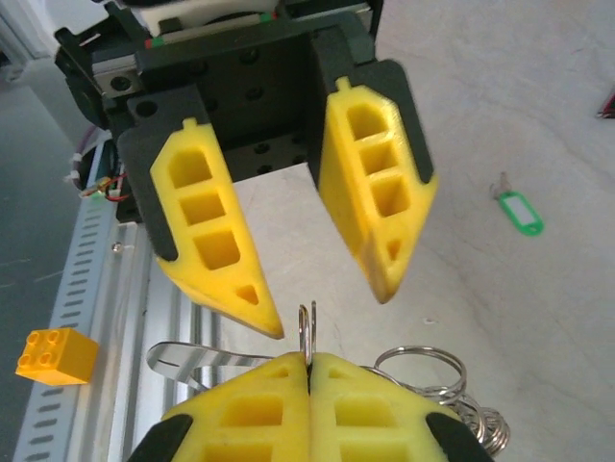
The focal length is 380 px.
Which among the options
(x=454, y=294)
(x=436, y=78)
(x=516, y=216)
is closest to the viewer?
(x=454, y=294)

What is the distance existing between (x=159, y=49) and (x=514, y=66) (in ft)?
1.551

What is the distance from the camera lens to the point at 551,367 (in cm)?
26.1

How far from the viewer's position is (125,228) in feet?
1.256

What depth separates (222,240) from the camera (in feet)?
0.345

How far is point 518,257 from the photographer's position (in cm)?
31.0

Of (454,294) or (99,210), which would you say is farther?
(99,210)

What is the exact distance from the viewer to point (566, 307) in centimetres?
28.2

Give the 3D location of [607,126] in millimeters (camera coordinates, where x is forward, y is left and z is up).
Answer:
(377, -307, 107)

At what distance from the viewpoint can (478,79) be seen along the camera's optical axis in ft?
1.463

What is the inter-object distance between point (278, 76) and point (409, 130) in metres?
0.047

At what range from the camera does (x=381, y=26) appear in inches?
21.23

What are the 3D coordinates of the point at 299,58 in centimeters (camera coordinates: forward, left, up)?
(12.2, 0.1, 5.6)

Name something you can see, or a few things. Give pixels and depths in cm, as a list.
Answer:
- tiny mint-green-headed key [519, 212]: 33.2 cm

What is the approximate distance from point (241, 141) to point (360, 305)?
0.198m

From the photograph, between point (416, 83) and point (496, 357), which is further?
point (416, 83)

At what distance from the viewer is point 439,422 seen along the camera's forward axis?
61mm

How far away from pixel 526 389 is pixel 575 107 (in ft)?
1.024
